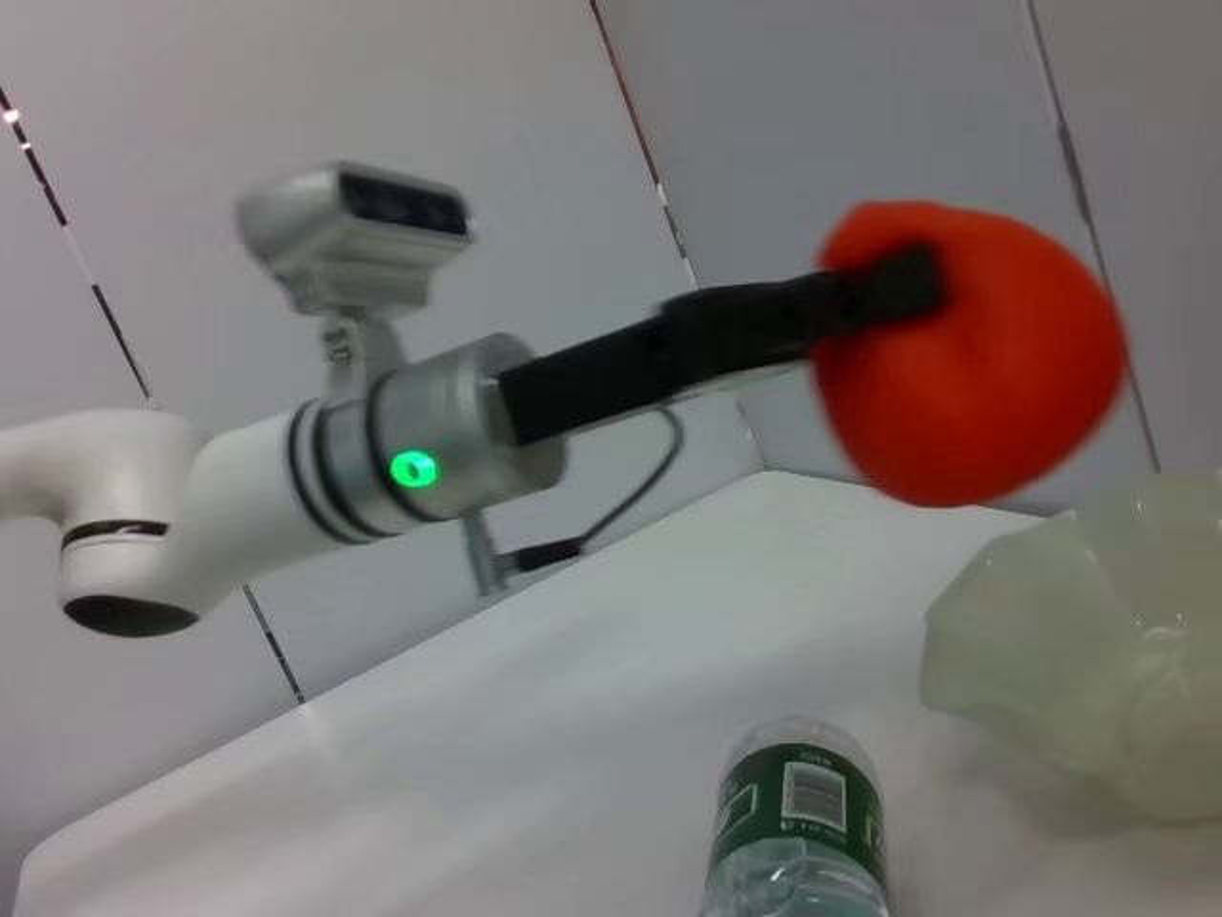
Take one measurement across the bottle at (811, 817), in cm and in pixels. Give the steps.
Physical size ~ 5.6 cm
Endpoints: (716, 817), (883, 817)
Apparent size = 883 - 716 = 167 px
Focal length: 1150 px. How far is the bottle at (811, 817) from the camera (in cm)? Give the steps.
Distance = focal length * physical size / apparent size = 1150 * 5.6 / 167 = 38.6 cm
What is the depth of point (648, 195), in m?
0.894
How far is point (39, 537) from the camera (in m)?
0.773
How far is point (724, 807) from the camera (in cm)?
40.6
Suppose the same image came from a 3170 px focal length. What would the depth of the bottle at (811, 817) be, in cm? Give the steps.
Distance = focal length * physical size / apparent size = 3170 * 5.6 / 167 = 106.3 cm
